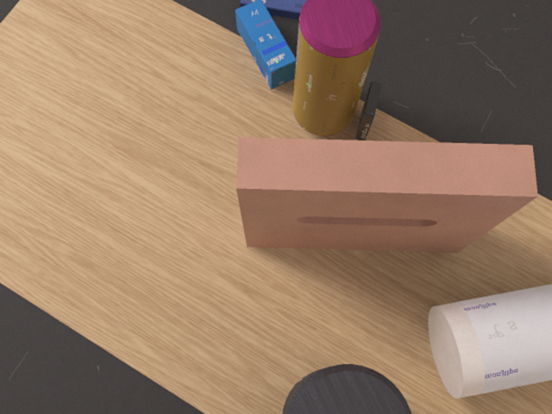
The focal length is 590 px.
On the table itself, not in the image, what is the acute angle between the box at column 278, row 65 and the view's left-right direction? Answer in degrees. 63°
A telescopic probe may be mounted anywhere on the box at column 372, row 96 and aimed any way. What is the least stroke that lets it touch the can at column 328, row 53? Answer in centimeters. 0.6 centimetres
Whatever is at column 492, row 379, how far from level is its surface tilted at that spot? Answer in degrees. 46°
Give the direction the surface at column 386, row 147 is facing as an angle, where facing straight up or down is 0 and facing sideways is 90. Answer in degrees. 0°
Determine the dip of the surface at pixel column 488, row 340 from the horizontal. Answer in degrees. 3°
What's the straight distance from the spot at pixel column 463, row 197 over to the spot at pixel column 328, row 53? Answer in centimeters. 12.5 centimetres
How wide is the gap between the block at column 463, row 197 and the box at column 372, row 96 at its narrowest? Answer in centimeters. 6.2 centimetres
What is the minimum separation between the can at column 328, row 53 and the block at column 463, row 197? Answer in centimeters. 6.5 centimetres
